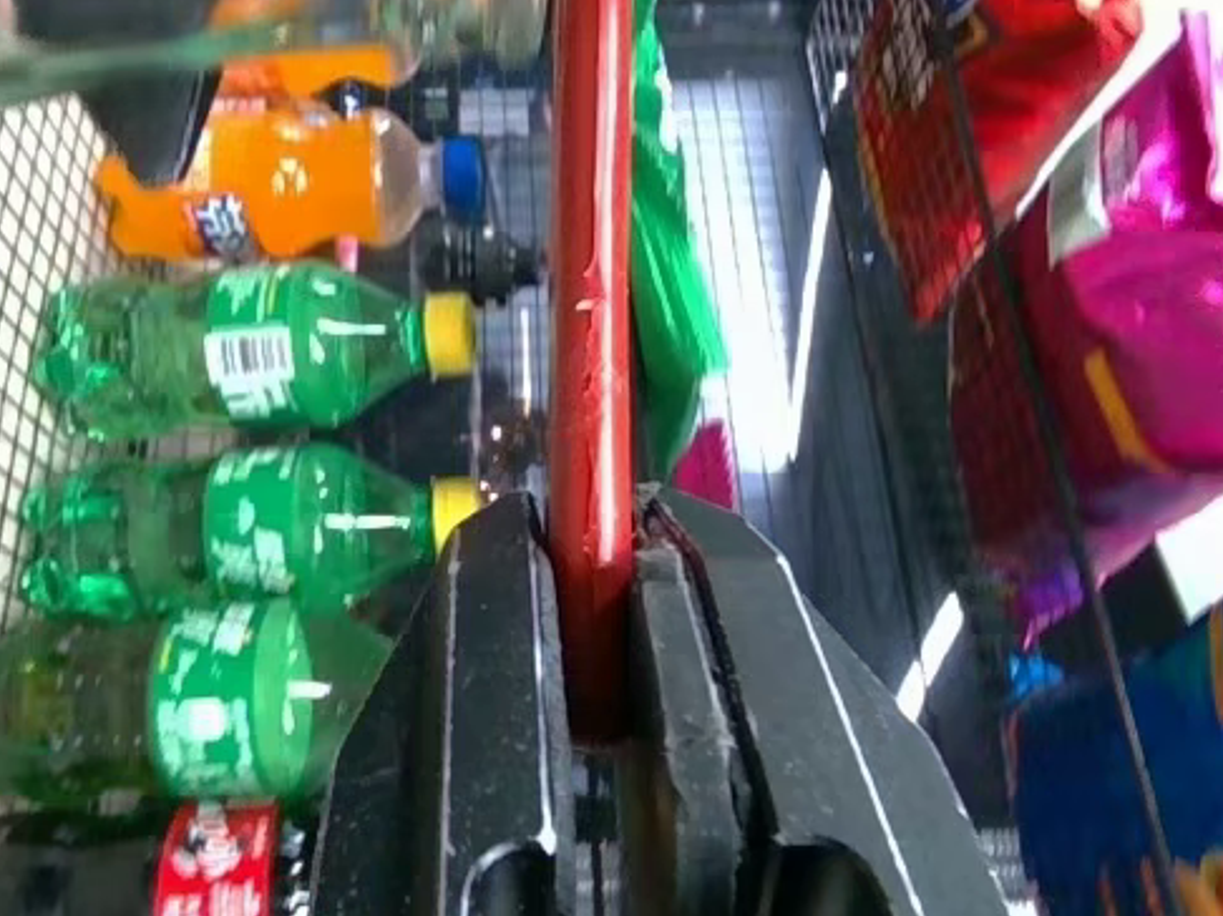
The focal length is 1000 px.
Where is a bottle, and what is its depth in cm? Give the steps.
Location: (265, 346)
Edge pixels: (32, 360), (475, 336)
Span in the image = √((475 − 32)² + (360 − 336)²) = 444 px
Actual span ≈ 15.9 cm
Distance from the camera = focal length × actual span / span in the image = 1000 × 15.9 / 444 = 35.8 cm
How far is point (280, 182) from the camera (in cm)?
40.5
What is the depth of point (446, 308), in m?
0.355
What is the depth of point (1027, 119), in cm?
39.5
